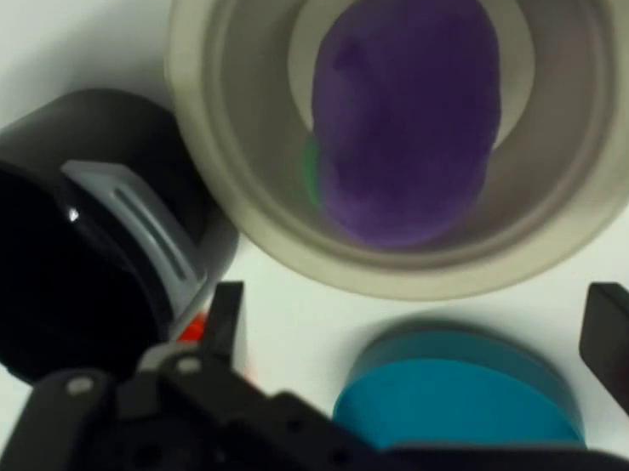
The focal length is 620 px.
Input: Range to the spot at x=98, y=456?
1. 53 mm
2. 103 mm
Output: 2.
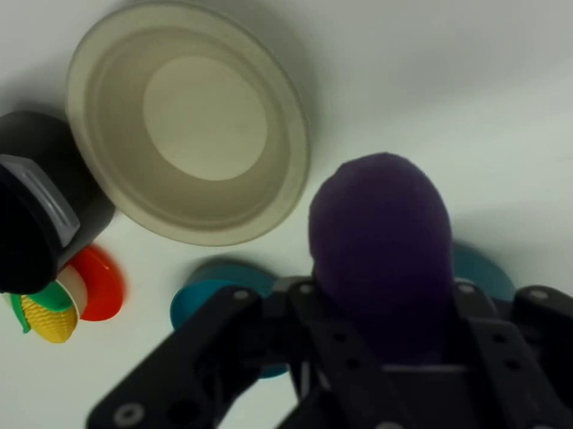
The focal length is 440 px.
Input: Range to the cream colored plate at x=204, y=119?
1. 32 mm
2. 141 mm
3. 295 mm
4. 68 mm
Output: 3.
